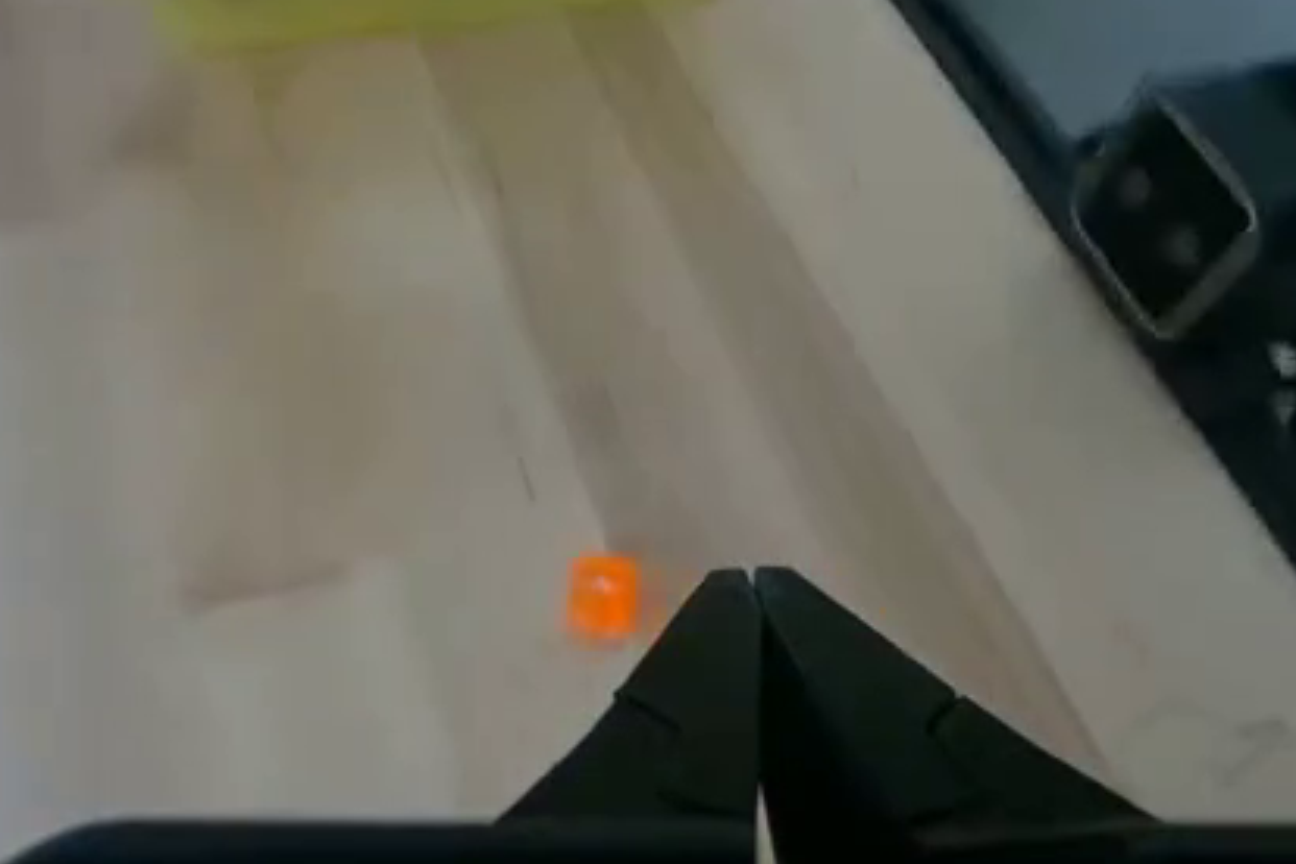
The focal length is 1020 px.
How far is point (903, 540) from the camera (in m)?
0.227
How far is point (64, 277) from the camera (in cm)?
25.6
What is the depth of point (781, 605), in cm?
9.5
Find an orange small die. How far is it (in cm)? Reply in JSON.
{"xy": [602, 574], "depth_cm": 20.8}
